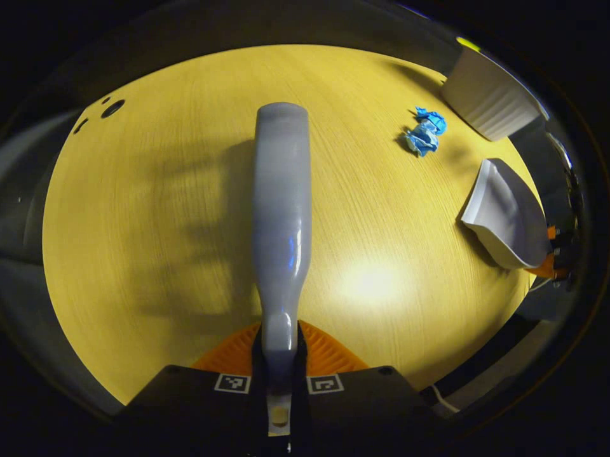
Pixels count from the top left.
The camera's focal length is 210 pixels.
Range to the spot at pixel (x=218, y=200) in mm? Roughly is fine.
153 millimetres
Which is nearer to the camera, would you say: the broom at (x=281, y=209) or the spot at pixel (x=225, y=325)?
The broom at (x=281, y=209)
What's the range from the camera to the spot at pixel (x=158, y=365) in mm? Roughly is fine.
107 millimetres
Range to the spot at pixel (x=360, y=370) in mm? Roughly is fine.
67 millimetres
